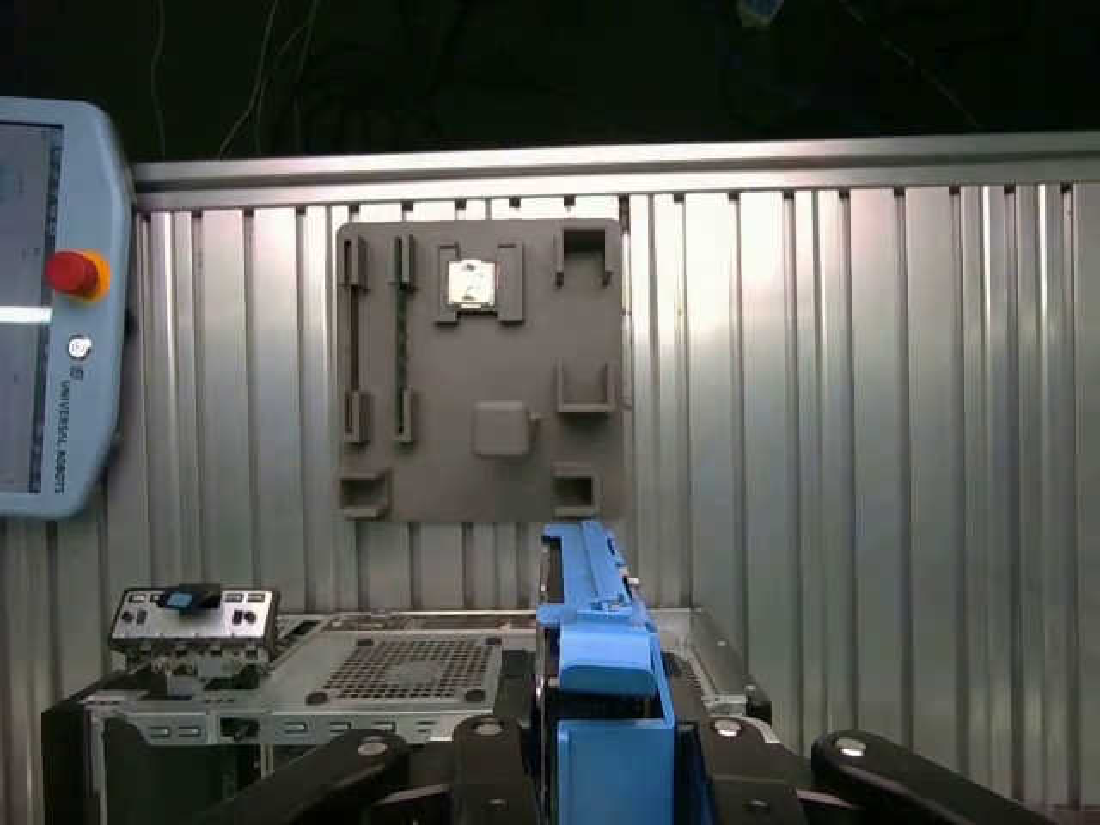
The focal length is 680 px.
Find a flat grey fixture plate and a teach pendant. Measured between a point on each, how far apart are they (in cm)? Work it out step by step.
Flat grey fixture plate: pixel (482, 372), depth ≈ 48.7 cm
Teach pendant: pixel (52, 311), depth ≈ 46.9 cm
Difference in the image plane ≈ 30.2 cm
Depth difference = 48.7 - 46.9 = 1.8 cm
Total distance = sqrt(difference in the image plane^2 + depth difference^2) = sqrt(30.2^2 + 1.8^2) = 30.3 cm
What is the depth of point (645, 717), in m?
0.128
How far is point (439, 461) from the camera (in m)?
0.490
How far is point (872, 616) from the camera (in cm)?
48.8
